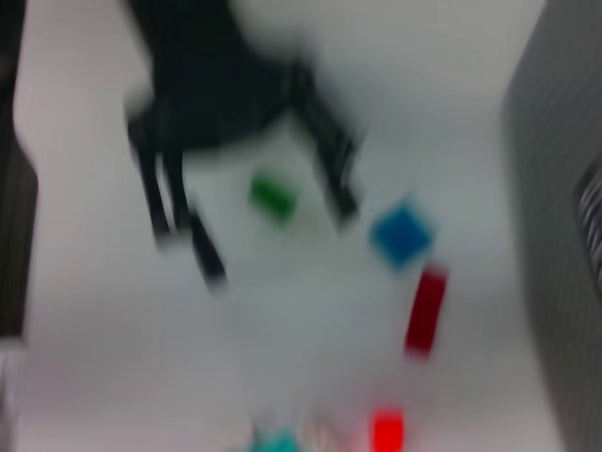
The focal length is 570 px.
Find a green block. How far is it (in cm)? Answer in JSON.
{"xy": [270, 195], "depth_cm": 37.7}
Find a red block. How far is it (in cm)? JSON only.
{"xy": [431, 287], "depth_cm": 35.1}
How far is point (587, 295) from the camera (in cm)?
28.5
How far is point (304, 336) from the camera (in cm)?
34.9
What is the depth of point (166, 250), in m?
0.368
